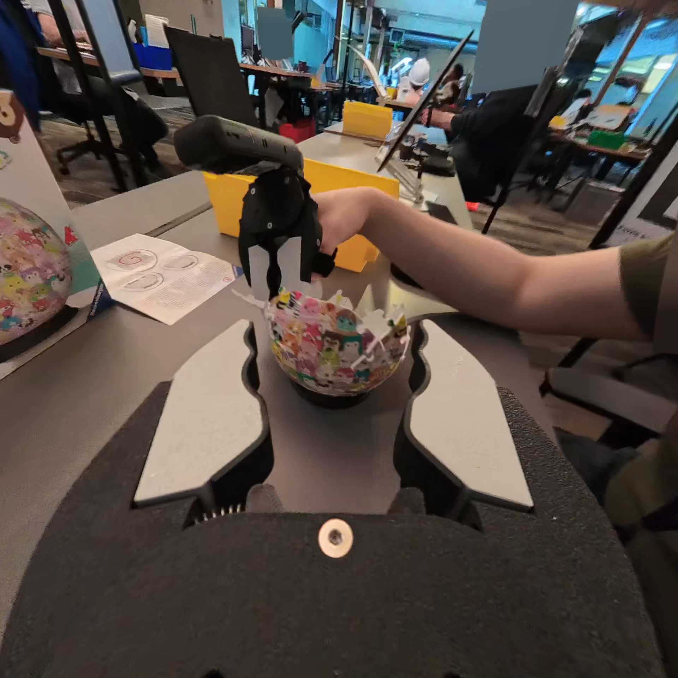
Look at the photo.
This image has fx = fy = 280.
- When you look at this photo, can you tell me which of the two, the surface at <286, 233> or the surface at <112, 275>, is positioned farther away from the camera that took it?
- The surface at <112, 275>
- When you look at this photo, can you tell me which of the two, the surface at <554, 79> or the surface at <290, 202>, is positioned farther away from the camera that took it?
- The surface at <554, 79>
- When you look at this photo, can you tell me which of the two, the surface at <33, 352> or the surface at <586, 253>, is positioned farther away from the camera that took it?
- The surface at <586, 253>
- What's the camera's distance to the surface at <128, 332>?
- 30.6 cm
- Judging from the image, how far is the surface at <554, 79> from the surface at <290, 202>?
- 179.5 cm
- how far is the surface at <586, 253> from the surface at <112, 275> in real life
- 58.0 cm
